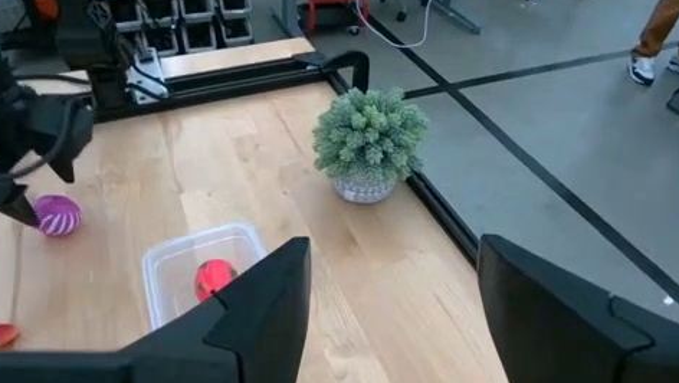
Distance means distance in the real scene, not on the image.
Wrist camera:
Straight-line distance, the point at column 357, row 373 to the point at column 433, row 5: 3.25 m.
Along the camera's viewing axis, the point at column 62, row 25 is 0.63 m out.
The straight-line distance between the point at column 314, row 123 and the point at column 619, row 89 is 2.46 m.
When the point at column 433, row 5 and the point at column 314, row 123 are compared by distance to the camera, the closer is the point at column 314, row 123.
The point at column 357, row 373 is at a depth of 0.46 m.
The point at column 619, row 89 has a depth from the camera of 2.56 m.
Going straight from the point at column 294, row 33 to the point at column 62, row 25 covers 2.35 m.
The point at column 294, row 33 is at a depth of 2.85 m.
